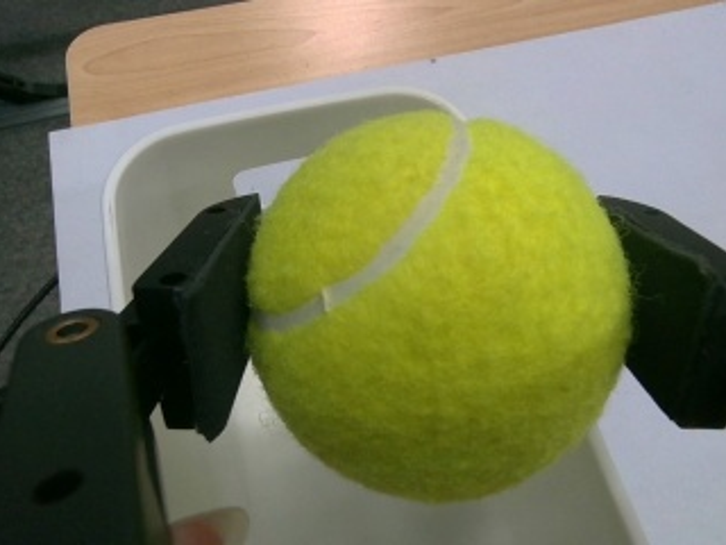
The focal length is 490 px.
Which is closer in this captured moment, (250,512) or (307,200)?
(307,200)

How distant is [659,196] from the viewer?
24.0cm

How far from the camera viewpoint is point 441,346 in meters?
0.070

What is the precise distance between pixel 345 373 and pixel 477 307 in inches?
0.89

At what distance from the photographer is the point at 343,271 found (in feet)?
0.249

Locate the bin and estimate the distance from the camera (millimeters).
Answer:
[128, 180], 133 millimeters

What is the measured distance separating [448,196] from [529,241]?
14mm

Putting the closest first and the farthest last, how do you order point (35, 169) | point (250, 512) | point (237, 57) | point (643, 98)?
point (250, 512), point (643, 98), point (237, 57), point (35, 169)

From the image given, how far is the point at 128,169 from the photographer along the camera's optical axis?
0.435 ft

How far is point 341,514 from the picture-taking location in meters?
0.183

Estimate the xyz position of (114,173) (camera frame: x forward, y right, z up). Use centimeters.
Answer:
(13.0, -6.4, 2.5)

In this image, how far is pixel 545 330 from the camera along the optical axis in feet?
0.233

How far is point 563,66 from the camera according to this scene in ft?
0.913

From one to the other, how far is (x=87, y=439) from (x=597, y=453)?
3.65 inches

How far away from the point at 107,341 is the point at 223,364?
1.9 centimetres

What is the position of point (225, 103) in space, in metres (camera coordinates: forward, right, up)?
(0.266, -0.072, 0.090)

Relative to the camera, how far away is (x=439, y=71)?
0.908 feet

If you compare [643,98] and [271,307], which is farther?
[643,98]
